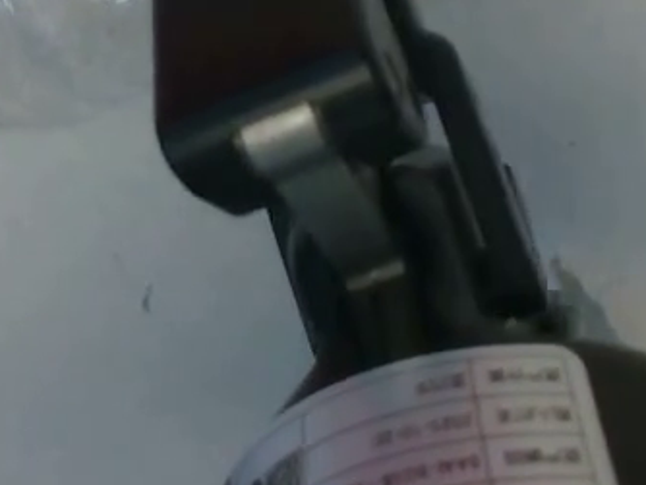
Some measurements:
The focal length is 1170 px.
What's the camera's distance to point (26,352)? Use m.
0.488 m.

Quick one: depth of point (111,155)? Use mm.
397 mm.

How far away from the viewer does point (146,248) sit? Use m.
0.431 m.

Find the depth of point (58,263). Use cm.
44.3 cm.

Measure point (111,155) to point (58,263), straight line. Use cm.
6.6 cm.

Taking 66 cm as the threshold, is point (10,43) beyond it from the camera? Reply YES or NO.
NO.

